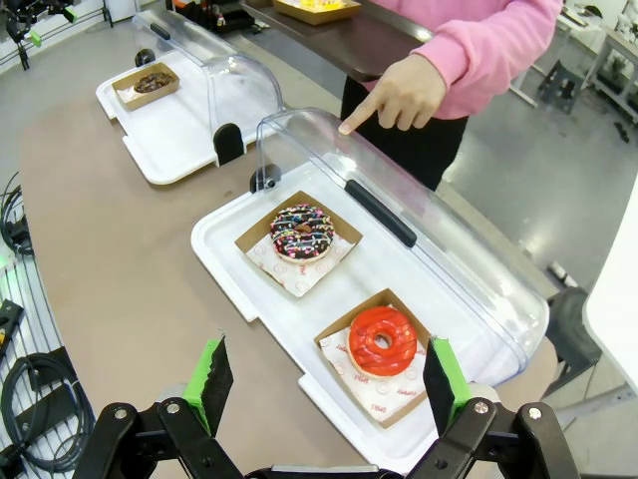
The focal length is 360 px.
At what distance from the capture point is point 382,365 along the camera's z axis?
426 millimetres

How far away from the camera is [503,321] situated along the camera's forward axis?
0.309 meters

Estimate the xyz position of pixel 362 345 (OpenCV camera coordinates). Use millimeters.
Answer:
(53, 123, 437)

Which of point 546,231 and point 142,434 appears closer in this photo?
point 142,434

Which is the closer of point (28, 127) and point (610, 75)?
point (28, 127)

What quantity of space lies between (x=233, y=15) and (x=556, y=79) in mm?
3008

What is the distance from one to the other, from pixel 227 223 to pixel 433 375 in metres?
0.469

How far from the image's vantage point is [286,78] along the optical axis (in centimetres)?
221.0

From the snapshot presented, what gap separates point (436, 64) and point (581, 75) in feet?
11.913

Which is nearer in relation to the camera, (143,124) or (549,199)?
(143,124)

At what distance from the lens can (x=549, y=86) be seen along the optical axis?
2708mm

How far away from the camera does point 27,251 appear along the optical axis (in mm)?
639

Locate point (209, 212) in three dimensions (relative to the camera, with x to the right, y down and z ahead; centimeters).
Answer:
(-18.0, -5.8, 57.4)

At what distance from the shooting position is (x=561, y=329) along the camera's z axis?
39.75 inches

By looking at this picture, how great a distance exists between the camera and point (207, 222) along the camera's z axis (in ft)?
1.742

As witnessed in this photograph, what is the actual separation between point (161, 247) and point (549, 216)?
2.169 meters

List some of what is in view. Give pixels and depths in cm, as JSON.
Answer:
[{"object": "paper liners", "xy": [391, 398], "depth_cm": 43.1}]

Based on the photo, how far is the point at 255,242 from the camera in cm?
54.0
